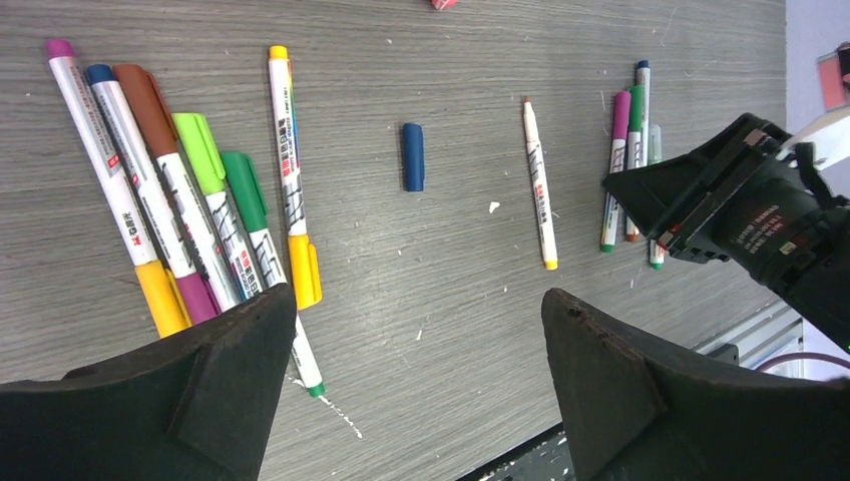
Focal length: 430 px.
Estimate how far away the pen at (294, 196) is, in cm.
22.7
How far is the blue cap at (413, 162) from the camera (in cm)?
26.3
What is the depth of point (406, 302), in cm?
28.1
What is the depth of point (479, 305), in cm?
31.2
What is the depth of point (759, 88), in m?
0.517
